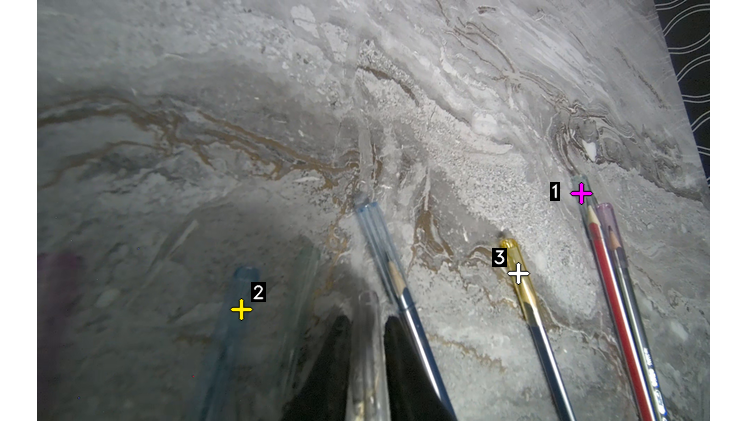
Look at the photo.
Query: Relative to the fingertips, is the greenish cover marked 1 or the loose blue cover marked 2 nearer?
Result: loose blue cover
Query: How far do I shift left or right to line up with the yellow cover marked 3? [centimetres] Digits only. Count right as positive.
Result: +8.5
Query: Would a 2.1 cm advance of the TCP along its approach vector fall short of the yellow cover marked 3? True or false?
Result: true
